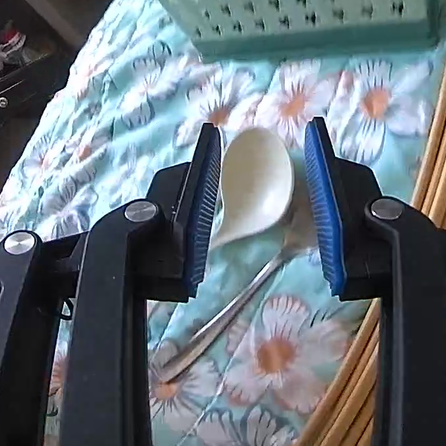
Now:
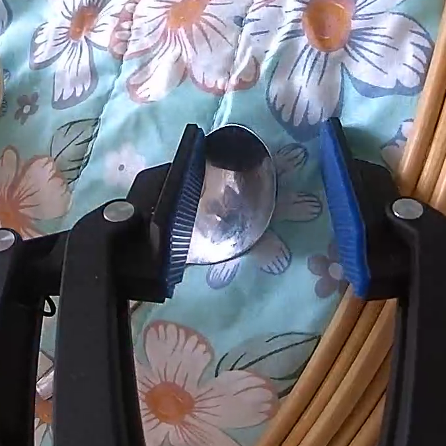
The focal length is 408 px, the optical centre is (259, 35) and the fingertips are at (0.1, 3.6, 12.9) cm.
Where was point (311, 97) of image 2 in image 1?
[367, 147]
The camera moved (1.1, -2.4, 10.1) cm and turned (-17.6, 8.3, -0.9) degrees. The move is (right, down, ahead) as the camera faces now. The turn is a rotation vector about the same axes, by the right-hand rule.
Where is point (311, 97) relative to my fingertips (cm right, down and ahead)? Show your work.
Match in image 1: (367, 147)
Lens distortion: too large to triangulate
Depth by eye ≈ 12.0 cm
Right of the camera = (x − centre x) × depth / focal length = (311 − 259) × 12.0 / 408 = 1.5 cm
Down from the camera = (y − centre y) × depth / focal length = (97 − 35) × 12.0 / 408 = 1.8 cm
From the fingertips = (right, down, depth) − fingertips = (1.5, 1.8, 12.0) − (0.1, 3.6, 12.9) = (1.4, -1.8, -0.9) cm
Between the fingers? no
